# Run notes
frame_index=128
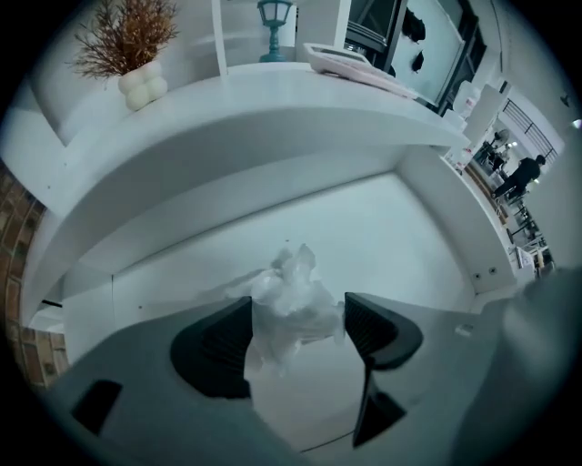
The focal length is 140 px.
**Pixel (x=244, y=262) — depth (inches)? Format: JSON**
{"value_in": 5.2}

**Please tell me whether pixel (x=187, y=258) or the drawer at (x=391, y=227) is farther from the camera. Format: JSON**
{"value": "drawer at (x=391, y=227)"}

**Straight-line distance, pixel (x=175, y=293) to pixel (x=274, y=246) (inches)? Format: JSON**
{"value_in": 4.7}

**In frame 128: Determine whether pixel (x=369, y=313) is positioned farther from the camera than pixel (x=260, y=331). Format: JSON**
{"value": false}

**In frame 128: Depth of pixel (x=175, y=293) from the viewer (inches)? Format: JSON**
{"value_in": 4.3}

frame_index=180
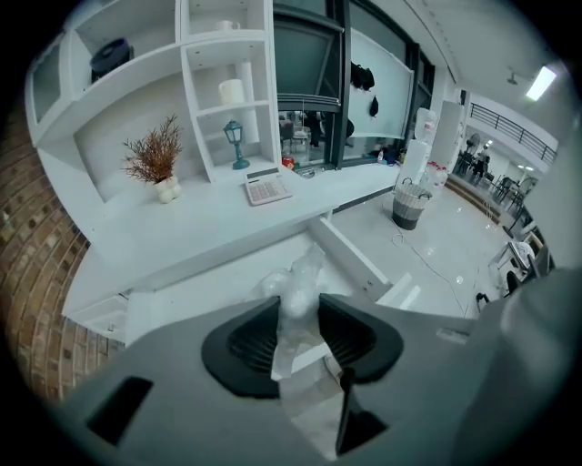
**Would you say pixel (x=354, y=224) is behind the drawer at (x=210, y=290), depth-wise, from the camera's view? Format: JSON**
{"value": true}

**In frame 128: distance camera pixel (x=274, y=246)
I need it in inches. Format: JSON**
{"value_in": 5.6}

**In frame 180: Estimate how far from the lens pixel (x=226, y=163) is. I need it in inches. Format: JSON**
{"value_in": 23.6}

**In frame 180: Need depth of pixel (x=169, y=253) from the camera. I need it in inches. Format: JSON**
{"value_in": 9.3}

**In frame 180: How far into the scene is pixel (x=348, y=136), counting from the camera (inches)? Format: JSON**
{"value_in": 50.0}

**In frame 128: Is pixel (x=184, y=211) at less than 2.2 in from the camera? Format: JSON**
{"value": false}

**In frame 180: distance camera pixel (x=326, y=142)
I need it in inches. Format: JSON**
{"value_in": 54.5}

